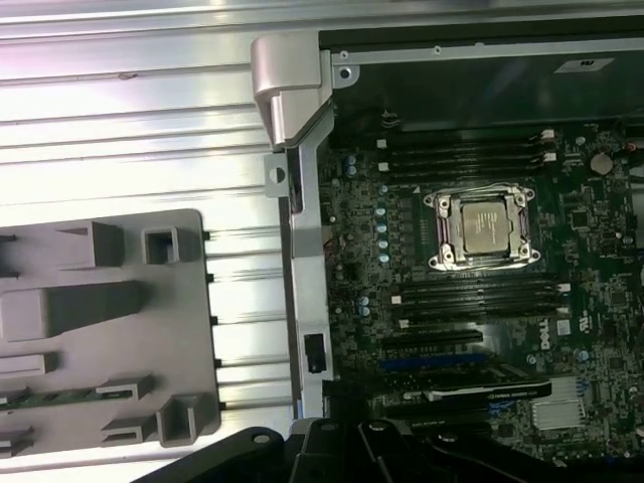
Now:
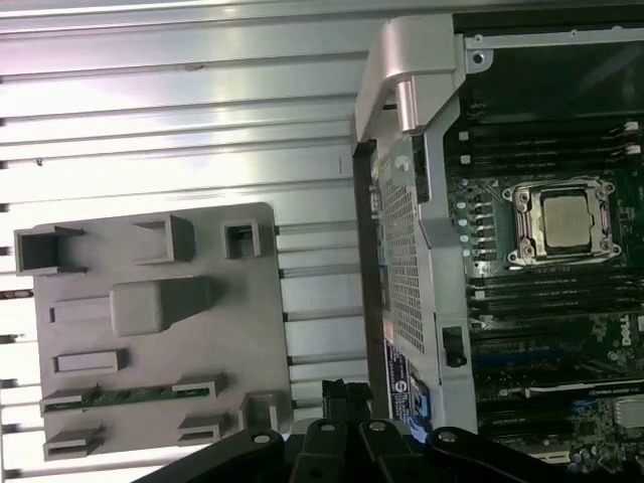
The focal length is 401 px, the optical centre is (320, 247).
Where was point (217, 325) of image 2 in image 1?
[145, 328]
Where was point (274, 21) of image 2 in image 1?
[204, 31]
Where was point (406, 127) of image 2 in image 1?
[278, 140]
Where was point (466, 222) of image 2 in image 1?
[386, 228]
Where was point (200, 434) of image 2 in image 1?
[124, 435]
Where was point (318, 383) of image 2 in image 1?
[249, 385]
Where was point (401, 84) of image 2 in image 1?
[274, 98]
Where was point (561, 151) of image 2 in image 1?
[482, 158]
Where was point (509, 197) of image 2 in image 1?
[430, 203]
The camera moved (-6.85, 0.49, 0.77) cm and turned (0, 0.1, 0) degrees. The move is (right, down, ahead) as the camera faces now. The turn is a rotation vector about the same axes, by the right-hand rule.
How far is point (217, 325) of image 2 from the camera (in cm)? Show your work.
Match in image 1: (145, 328)
Lens distortion: small
With the camera's turn undone = (145, 328) rotated by (0, -0.1, 0) degrees = (144, 328)
Disparity in x = 144 - 217 = -73 px
Pixels from centre = 144 - 320 = -176 px
Depth = (focal length · move right - pixels from centre · move ahead) / disparity = (401 · (-6.85) - (-176) · 0.77) / (-73) = (-2746.85 - (-135.52)) / (-73) = -2611.33 / (-73) = 35.8 cm
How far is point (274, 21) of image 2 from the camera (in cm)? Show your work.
Match in image 1: (204, 31)
Lens distortion: small
With the camera's turn undone = (204, 31) rotated by (0, -0.1, 0) degrees = (203, 31)
Disparity in x = 203 - 274 = -71 px
Pixels from centre = 203 - 320 = -117 px
Depth = (focal length · move right - pixels from centre · move ahead) / disparity = (401 · (-6.85) - (-117) · 0.77) / (-71) = (-2746.85 - (-90.09)) / (-71) = -2656.76 / (-71) = 37.4 cm
